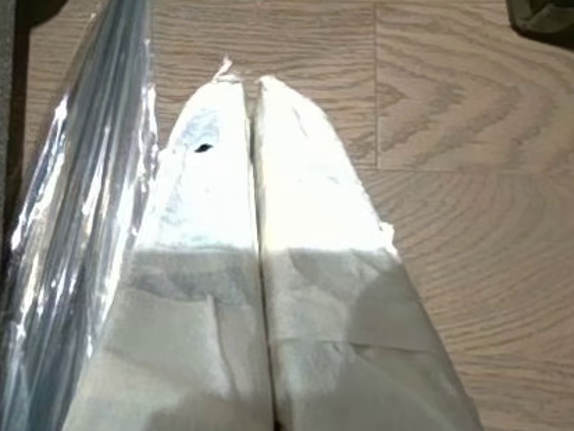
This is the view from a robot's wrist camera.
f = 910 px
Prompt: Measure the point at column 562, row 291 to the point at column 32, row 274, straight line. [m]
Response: About 0.38 m

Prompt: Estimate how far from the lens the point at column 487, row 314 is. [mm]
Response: About 680 mm

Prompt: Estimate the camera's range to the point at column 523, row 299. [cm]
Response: About 69 cm

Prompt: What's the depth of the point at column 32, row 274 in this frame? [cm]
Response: About 60 cm

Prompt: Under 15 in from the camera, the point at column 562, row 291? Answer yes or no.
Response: No

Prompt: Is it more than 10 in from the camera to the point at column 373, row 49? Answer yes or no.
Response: Yes

